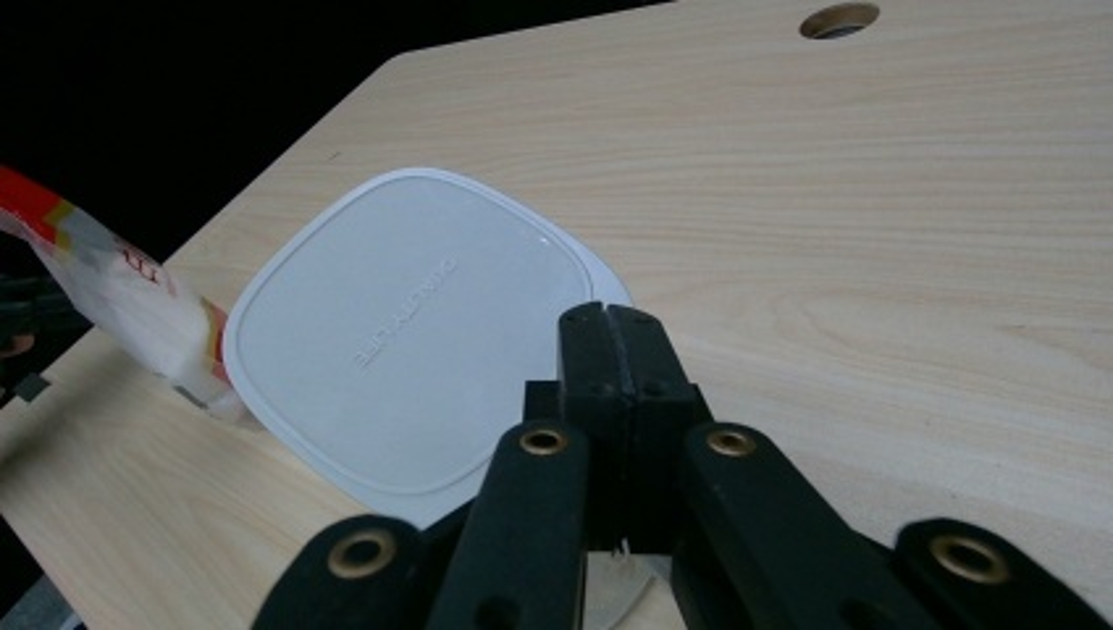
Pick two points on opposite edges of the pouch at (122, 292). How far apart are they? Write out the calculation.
Actual size ≈ 4.1 cm
Edges: (97, 325), (150, 257)
Apparent size = √((150 − 97)² + (325 − 257)²) = 86 px
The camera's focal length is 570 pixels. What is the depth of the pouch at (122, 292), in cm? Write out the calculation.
Distance from the camera = focal length × actual size ÷ apparent size = 570 × 4.1 ÷ 86 = 27.2 cm
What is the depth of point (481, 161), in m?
0.443
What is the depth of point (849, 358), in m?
0.223
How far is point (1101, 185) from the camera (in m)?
0.232
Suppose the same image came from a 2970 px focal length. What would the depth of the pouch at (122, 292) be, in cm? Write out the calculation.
Distance from the camera = focal length × actual size ÷ apparent size = 2970 × 4.1 ÷ 86 = 141.6 cm
